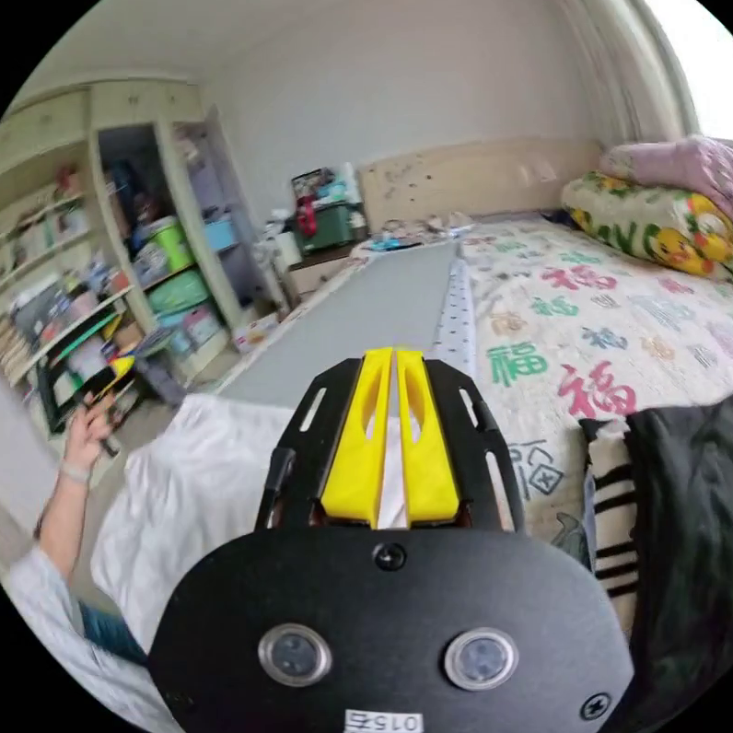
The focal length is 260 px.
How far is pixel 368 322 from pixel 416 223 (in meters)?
1.503

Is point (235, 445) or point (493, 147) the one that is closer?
point (235, 445)

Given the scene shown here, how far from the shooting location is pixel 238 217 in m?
2.711

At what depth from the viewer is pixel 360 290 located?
42.47 inches

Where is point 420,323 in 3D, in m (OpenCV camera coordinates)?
(0.142, -0.114, 0.672)

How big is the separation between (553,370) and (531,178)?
236.3cm

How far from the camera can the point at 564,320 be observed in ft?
1.640

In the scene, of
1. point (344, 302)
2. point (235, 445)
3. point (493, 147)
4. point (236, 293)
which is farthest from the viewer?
point (236, 293)

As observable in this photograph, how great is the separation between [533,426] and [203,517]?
0.545 meters

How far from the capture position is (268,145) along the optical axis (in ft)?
6.928

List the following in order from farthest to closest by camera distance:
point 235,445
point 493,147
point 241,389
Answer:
point 493,147, point 241,389, point 235,445

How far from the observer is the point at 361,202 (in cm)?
224.3

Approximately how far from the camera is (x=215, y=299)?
268.8 centimetres

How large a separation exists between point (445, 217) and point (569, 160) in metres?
1.399

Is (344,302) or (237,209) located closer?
(344,302)

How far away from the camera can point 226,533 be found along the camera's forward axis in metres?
0.316

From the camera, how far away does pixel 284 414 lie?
50.9 cm

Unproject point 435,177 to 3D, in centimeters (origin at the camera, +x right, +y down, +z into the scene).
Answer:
(58.6, -172.0, 193.4)

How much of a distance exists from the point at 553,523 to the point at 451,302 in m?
0.636

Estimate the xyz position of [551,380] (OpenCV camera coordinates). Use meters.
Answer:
(0.324, 0.028, 0.385)

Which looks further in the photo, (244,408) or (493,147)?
(493,147)

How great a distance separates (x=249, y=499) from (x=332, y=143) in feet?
9.584

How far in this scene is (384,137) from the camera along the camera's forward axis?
6.148ft
